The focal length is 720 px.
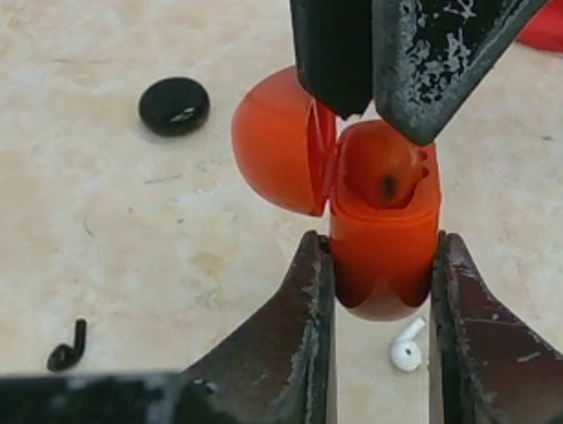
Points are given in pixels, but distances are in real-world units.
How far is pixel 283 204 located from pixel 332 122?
0.018 metres

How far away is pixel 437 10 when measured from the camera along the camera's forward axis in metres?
0.098

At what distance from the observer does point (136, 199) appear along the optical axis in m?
0.484

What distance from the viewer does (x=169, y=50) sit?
57.6cm

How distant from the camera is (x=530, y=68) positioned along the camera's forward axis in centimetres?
51.2

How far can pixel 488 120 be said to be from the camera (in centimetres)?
48.6

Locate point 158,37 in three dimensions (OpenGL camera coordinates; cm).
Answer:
(-9.7, 14.1, -58.8)

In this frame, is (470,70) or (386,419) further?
(386,419)

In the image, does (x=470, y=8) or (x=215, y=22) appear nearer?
(x=470, y=8)

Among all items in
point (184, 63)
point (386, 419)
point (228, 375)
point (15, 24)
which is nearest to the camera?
point (228, 375)

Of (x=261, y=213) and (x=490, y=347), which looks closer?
(x=490, y=347)

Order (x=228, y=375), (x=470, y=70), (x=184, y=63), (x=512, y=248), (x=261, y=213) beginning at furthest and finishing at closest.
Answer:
1. (x=184, y=63)
2. (x=261, y=213)
3. (x=512, y=248)
4. (x=470, y=70)
5. (x=228, y=375)

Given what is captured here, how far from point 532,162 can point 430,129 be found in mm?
381

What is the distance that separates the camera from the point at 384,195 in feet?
0.398

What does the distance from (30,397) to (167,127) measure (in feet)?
1.565

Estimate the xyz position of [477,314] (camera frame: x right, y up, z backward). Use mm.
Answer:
(28, -15, -102)

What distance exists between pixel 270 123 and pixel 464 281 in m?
0.042

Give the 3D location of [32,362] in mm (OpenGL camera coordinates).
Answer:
(-134, -81, -421)

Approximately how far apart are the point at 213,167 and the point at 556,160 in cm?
23.0

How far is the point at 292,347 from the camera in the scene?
92mm

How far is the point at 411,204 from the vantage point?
0.123 m

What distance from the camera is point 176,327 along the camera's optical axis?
16.57 inches

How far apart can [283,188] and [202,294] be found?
0.315 metres
